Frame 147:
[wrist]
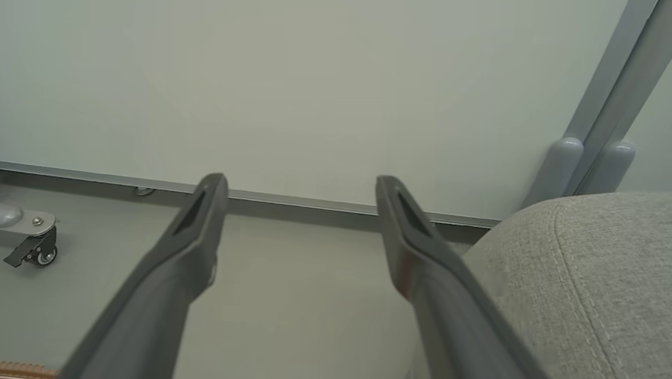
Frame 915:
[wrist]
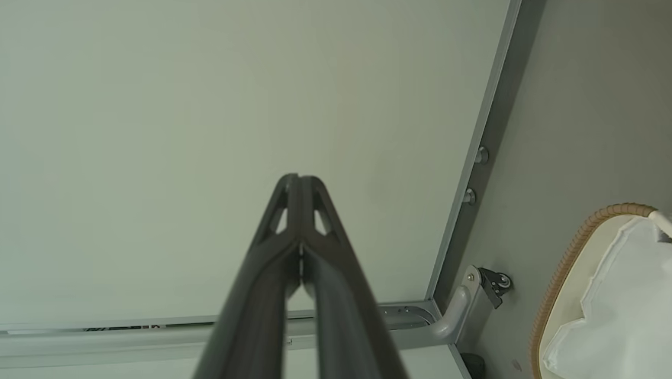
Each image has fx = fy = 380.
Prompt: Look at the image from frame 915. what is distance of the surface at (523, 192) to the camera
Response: 742 millimetres

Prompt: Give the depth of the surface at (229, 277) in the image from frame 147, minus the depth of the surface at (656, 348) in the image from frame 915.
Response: 116 millimetres

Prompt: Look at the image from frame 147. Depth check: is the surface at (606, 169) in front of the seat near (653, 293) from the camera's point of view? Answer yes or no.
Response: no

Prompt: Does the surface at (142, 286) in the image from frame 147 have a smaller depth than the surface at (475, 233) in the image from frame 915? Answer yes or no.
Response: yes

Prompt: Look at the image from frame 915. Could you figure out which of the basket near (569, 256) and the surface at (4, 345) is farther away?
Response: the surface at (4, 345)

